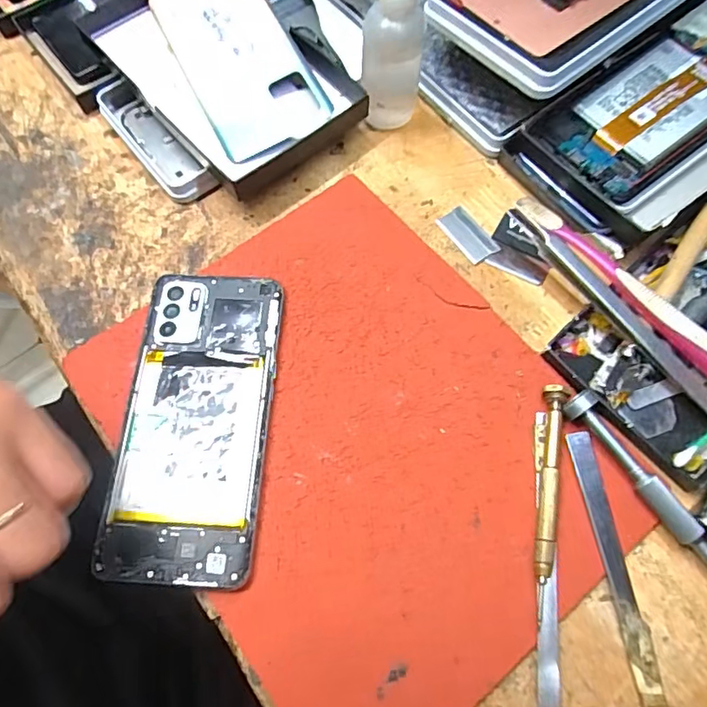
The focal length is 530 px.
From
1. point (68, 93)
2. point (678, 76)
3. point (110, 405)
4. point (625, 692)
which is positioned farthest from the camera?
point (68, 93)

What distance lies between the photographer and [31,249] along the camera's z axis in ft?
1.052

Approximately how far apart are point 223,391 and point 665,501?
0.219 metres

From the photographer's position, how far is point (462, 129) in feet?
1.130

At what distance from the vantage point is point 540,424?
0.884 ft

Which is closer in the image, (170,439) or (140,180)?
(170,439)

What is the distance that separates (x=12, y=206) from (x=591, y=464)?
36.5 centimetres

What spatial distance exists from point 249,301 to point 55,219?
14.1cm

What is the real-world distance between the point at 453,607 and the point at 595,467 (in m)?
0.096

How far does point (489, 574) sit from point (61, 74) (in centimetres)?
41.6

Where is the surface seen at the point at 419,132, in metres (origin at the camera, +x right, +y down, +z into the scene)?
(0.044, -0.146, 0.351)

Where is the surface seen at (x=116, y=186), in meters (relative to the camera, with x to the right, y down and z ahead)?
(-0.151, -0.106, 0.339)

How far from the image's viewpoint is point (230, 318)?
11.40 inches

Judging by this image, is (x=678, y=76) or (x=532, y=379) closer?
(x=532, y=379)

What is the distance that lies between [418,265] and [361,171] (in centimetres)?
8.1

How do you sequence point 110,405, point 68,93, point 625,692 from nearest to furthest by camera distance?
point 625,692 → point 110,405 → point 68,93

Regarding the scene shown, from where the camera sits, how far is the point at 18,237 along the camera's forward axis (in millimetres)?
324

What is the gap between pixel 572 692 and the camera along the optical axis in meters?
0.233

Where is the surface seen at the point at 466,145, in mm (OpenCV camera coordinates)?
(73, -134, 344)

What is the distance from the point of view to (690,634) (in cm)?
24.0

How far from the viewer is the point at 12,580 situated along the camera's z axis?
18.2cm

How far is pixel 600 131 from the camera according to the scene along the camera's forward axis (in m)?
0.306

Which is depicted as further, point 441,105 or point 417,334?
point 441,105
